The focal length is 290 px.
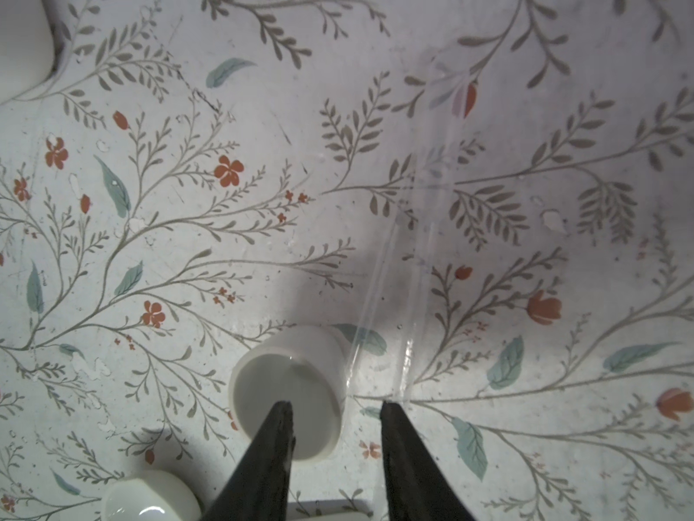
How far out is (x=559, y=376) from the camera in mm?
120

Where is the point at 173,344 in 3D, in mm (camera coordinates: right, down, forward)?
(-96, 43, 158)

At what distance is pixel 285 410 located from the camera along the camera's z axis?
0.290ft

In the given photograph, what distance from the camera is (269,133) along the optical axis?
124mm

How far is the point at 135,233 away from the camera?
0.149 metres

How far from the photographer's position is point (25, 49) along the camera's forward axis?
0.438 ft

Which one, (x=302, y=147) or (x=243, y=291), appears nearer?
(x=302, y=147)

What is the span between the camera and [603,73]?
0.320 feet

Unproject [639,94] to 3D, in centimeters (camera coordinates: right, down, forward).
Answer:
(9.5, -5.1, 9.7)

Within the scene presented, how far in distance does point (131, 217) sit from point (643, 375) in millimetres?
235

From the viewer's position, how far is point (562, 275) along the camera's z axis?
0.369ft

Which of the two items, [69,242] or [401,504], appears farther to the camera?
[69,242]

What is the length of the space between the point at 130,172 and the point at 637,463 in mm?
254

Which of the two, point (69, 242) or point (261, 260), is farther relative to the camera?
point (69, 242)

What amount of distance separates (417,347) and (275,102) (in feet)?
0.382

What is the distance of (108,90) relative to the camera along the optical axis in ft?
0.444

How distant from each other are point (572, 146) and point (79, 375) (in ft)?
0.920

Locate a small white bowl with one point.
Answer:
(284,383)
